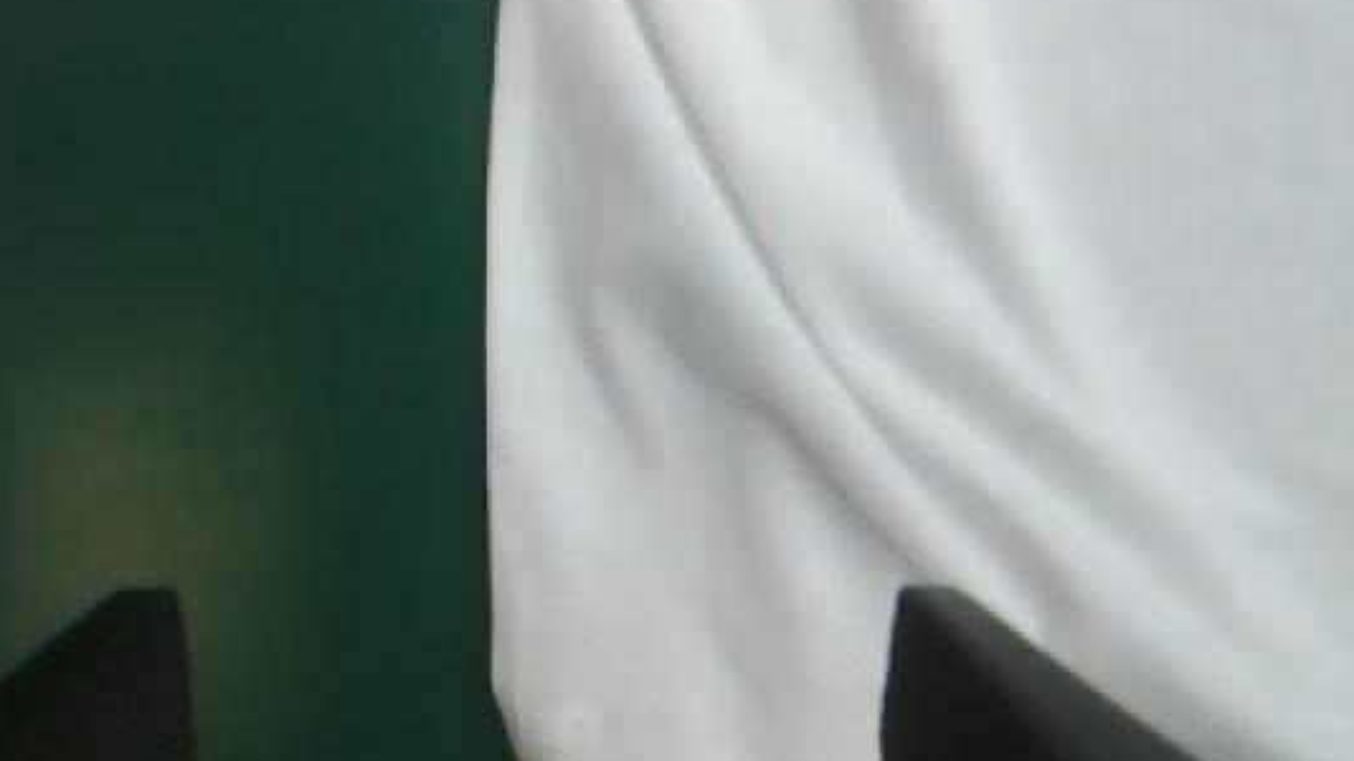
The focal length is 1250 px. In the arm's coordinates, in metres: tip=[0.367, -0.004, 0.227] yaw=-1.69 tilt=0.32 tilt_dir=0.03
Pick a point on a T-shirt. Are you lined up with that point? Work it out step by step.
T-shirt: pixel (949, 257)
Spot straight below the gripper: (574, 458)
Error right in the image ≈ 0.078 m
Error up in the image ≈ 0.040 m
Image right, in the arm's axes = (cos(yaw), sin(yaw)) = (cos(-1.69), sin(-1.69)) = (-0.119, -0.993)
Image up, in the arm's axes = (-sin(yaw), cos(yaw)) = (0.993, -0.119)
Move = error right · image right + error up · image up = 0.078 · (-0.119, -0.993) + 0.040 · (0.993, -0.119) = (0.030, -0.082) m
Goal = tip + move = (0.367, -0.004) + (0.030, -0.082) = (0.397, -0.086) m
Distance to move = √(0.030² + (-0.082)²) = 0.087 m
Lined up (within 0.02 m)? 0.087 ≥ 0.02, so no
